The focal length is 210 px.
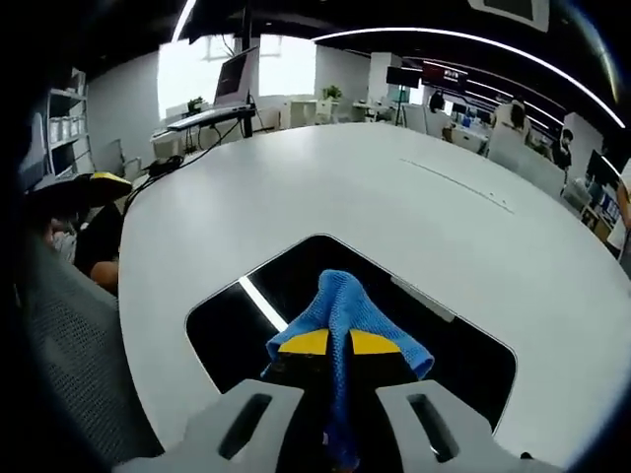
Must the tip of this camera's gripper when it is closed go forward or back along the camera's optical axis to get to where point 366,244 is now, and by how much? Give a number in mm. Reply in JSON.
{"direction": "forward", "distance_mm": 79}

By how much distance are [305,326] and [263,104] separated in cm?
518.5

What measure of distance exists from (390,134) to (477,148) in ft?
6.611

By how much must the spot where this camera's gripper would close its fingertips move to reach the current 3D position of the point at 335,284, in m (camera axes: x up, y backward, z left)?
(0.026, -0.005, 0.005)

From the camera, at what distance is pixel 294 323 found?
118 mm

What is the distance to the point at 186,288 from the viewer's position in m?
0.152

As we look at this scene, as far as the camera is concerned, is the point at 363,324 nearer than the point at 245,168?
Yes

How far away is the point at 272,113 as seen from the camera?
4147 mm

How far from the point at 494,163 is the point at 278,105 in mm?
4866

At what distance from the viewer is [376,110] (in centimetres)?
356.3

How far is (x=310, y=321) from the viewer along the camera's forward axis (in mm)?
118

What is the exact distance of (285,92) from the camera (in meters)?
4.059

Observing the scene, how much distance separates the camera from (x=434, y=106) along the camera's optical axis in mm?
1837

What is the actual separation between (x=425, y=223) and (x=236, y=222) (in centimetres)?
23.4

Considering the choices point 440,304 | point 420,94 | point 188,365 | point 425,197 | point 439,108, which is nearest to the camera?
point 188,365

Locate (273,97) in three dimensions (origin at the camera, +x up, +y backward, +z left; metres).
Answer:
(3.376, -3.966, 1.255)

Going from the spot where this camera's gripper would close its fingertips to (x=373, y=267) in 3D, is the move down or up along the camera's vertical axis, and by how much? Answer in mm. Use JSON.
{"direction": "up", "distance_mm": 30}

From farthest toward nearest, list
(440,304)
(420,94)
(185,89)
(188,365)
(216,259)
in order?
(420,94), (185,89), (216,259), (440,304), (188,365)

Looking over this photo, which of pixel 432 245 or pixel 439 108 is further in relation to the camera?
pixel 439 108

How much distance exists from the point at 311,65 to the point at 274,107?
5.511ft

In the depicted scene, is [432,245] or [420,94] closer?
[432,245]

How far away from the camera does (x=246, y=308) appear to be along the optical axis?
140 mm

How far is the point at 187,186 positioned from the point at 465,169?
0.687 m

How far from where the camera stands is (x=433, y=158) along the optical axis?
20.17 inches

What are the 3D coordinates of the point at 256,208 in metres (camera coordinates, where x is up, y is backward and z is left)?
(0.040, -0.254, 0.090)

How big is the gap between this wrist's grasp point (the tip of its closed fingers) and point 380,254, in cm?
8.9

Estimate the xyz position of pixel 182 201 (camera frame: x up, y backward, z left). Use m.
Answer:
(0.061, -0.273, 0.232)
